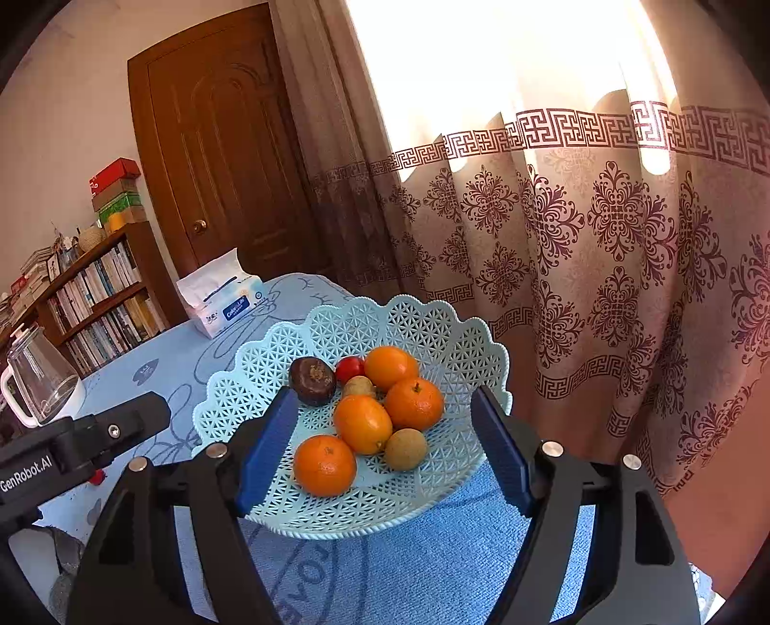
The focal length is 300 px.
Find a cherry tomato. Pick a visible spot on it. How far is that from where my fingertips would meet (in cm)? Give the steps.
Where the fingertips would meet: at (384, 396), depth ≈ 12.9 cm
Cherry tomato: at (349, 368), depth ≈ 24.2 cm
Forward = object depth - fingertip depth = 24.2 - 12.9 = 11.3 cm
Right of the fingertips ≈ -2.8 cm
Down from the fingertips ≈ 0.7 cm
Straight-line distance = sqrt(forward^2 + right^2 + down^2) = sqrt(11.3^2 + (-2.8)^2 + 0.7^2) = 11.7 cm
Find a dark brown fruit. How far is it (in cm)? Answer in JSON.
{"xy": [313, 379], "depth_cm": 22.8}
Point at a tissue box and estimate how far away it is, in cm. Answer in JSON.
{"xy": [221, 298], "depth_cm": 42.1}
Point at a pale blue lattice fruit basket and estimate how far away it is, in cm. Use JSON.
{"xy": [336, 332], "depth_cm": 27.8}
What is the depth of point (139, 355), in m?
0.435
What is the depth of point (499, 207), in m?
0.533
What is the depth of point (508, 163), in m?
0.487
